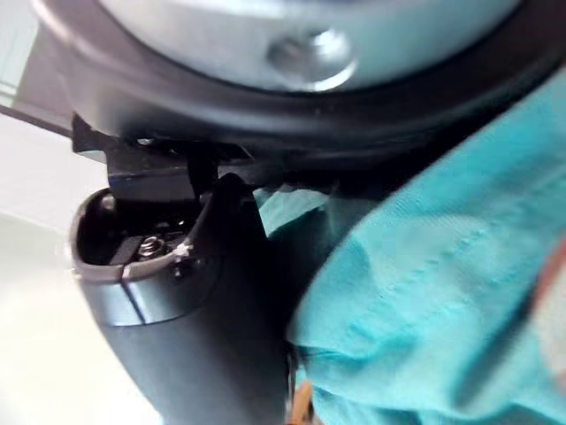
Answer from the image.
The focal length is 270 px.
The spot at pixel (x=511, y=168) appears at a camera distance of 4.9 centimeters.
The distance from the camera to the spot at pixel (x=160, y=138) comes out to 6.4 centimeters.
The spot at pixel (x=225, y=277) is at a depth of 6.1 centimeters.
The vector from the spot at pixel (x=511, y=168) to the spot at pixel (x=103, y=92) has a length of 8.0 centimeters.
